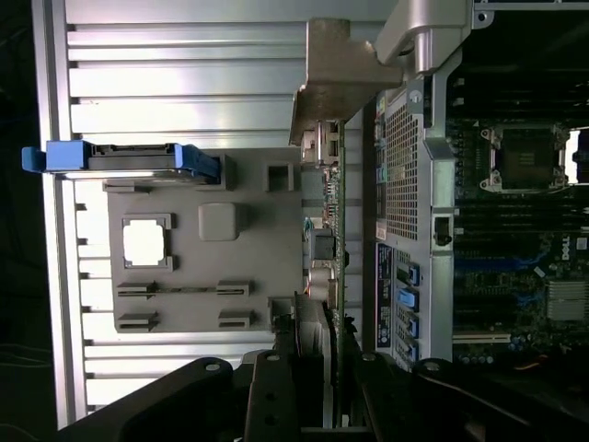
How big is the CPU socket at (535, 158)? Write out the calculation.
Physical size: about 8.2 cm
Edges: (490, 158), (564, 158)
Size in pixels = 564 - 490 = 74 px
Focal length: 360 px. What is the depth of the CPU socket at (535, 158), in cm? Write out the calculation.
Depth = focal length * physical size / size in pixels = 360 * 8.2 / 74 = 39.9 cm
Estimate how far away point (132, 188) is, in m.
0.367
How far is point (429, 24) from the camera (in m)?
0.241
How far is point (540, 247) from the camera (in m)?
0.403
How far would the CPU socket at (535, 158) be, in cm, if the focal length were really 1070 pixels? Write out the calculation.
Depth = focal length * physical size / size in pixels = 1070 * 8.2 / 74 = 118.6 cm
